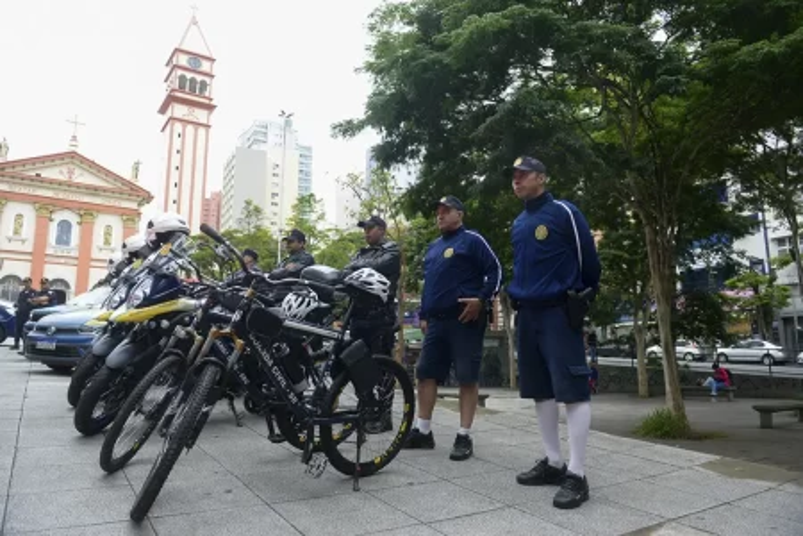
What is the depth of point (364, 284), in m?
3.662
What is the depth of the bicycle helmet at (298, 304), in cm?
418.2
